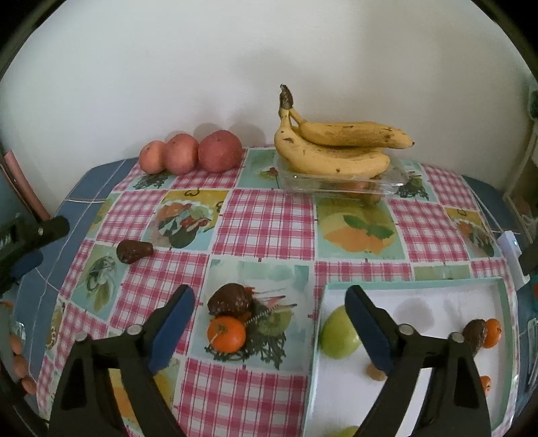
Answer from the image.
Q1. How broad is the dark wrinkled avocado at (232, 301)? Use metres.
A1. About 0.042 m across.

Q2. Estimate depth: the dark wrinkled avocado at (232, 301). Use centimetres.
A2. Approximately 18.2 cm.

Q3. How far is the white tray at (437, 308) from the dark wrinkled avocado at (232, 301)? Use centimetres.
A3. I'd say 23.6 cm.

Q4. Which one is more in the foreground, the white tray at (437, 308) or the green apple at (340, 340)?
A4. Looks like the green apple.

